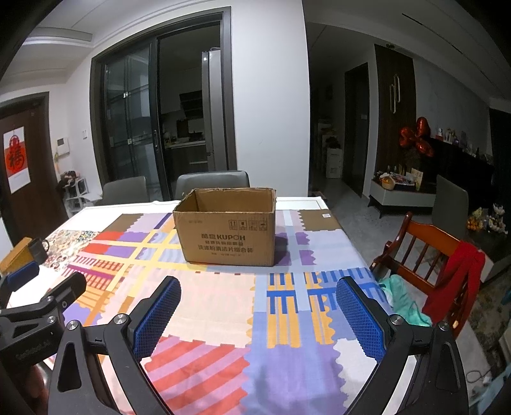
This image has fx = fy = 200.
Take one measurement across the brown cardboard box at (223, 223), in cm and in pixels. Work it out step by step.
Real size ≈ 20.4 cm
Edges: (223, 264), (224, 188)
Size in pixels = √((224 - 223)² + (264 - 188)²) = 76 px
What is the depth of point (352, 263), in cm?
45.4
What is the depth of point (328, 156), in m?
3.342
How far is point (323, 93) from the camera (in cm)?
332.3
